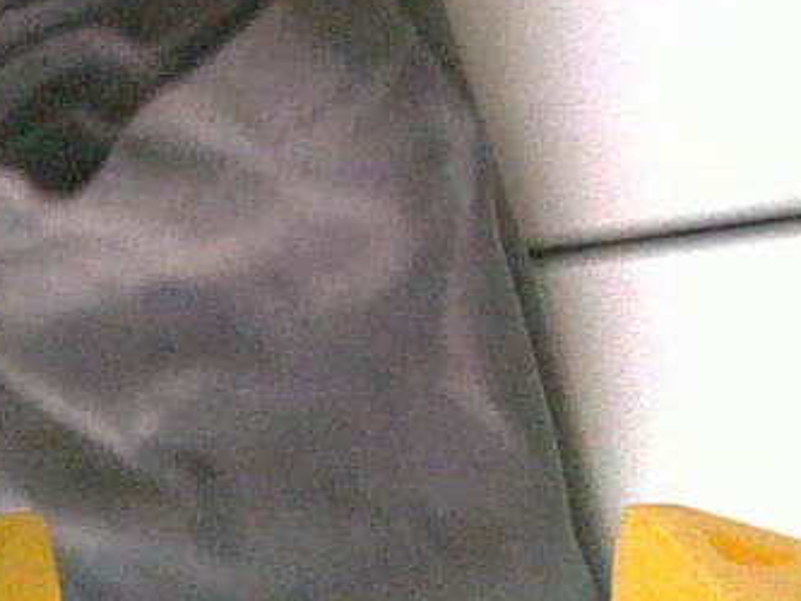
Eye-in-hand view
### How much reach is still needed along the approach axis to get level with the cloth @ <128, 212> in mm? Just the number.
78

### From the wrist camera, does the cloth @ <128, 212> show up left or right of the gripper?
left

